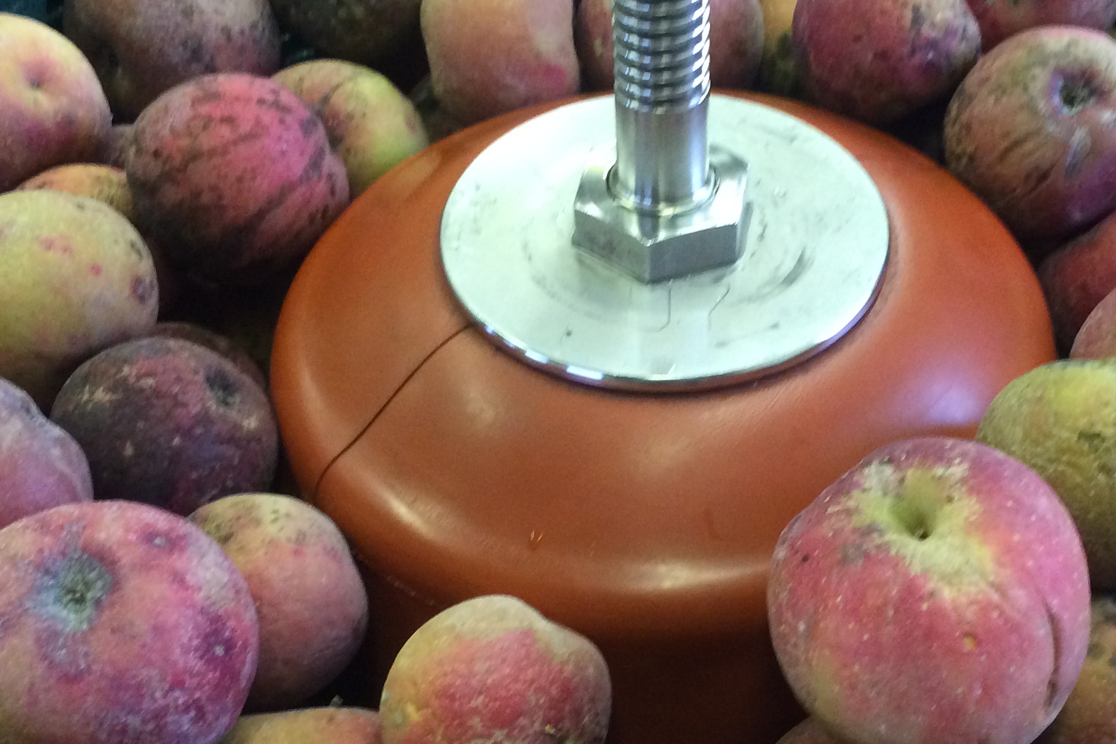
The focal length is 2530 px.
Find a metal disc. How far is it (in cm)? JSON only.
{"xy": [687, 313], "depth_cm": 73.6}
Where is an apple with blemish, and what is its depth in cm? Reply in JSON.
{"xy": [92, 650], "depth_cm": 62.3}
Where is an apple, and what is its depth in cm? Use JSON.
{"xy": [929, 607], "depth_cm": 60.9}
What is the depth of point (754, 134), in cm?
80.0
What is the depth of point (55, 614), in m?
0.63
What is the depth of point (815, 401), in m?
0.71
